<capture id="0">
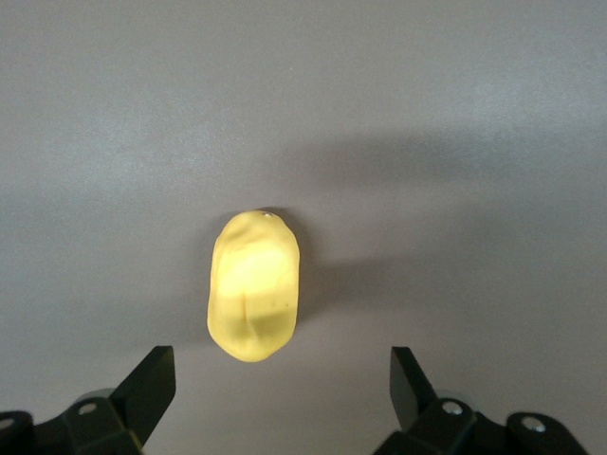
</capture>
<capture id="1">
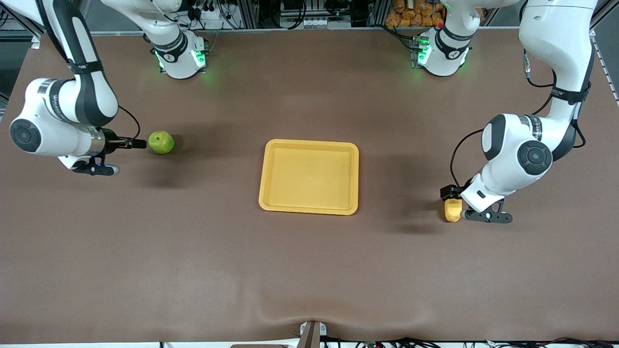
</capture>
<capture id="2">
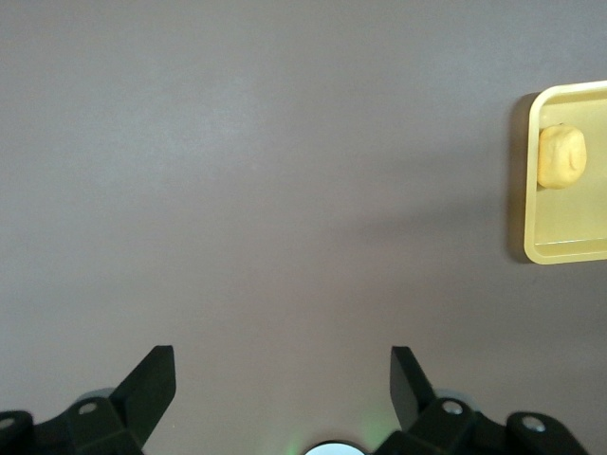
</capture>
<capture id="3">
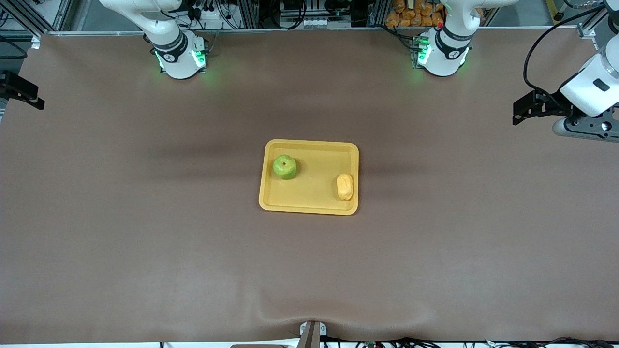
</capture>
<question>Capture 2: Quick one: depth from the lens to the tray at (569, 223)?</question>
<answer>The camera sees the tray at (569, 223) at a depth of 56.3 cm.</answer>
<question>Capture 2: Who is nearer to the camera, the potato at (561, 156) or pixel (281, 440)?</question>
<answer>Between the potato at (561, 156) and pixel (281, 440), the lens is nearest to the potato at (561, 156).</answer>
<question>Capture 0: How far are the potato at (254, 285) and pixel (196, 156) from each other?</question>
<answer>The actual distance between the potato at (254, 285) and pixel (196, 156) is close to 8.9 cm.</answer>
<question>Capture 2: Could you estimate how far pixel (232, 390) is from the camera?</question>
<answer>The scene depth at pixel (232, 390) is 64.4 cm.</answer>
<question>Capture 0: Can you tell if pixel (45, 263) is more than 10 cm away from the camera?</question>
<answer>Yes.</answer>
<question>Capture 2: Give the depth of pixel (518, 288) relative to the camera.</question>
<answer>Pixel (518, 288) is at a depth of 58.6 cm.</answer>
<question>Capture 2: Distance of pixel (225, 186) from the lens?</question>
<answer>The scene depth at pixel (225, 186) is 56.4 cm.</answer>
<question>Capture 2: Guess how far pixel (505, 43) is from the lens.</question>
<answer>The image puts pixel (505, 43) at a depth of 50.5 cm.</answer>
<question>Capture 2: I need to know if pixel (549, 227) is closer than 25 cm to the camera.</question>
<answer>No.</answer>
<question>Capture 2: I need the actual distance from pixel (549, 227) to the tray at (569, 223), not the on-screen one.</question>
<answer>The distance of pixel (549, 227) from the tray at (569, 223) is about 3.0 cm.</answer>
